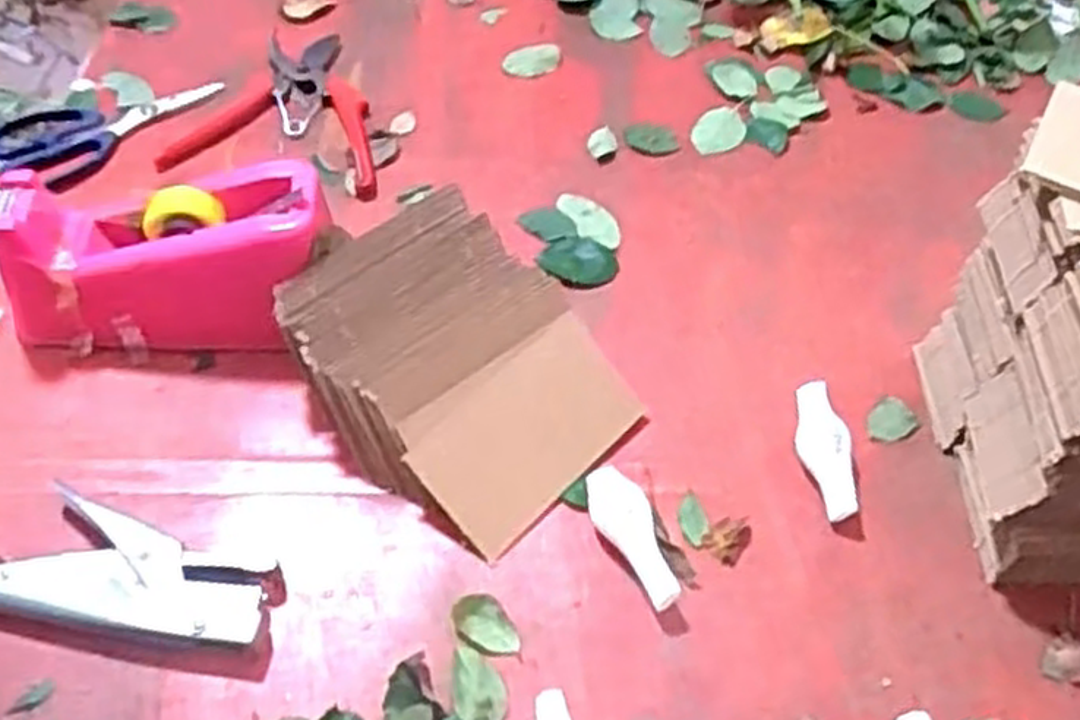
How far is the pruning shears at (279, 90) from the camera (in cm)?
84.6
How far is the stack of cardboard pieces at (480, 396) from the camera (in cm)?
63.6
